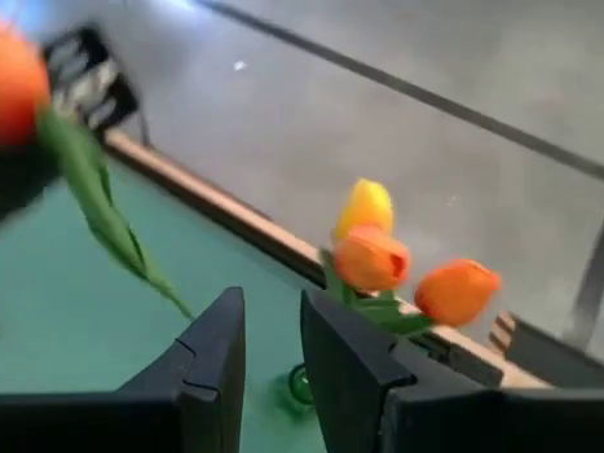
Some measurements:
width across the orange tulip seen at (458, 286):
0.03 m
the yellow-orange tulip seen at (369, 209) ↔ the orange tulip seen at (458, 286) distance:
0.06 m
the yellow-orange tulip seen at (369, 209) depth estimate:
0.23 m
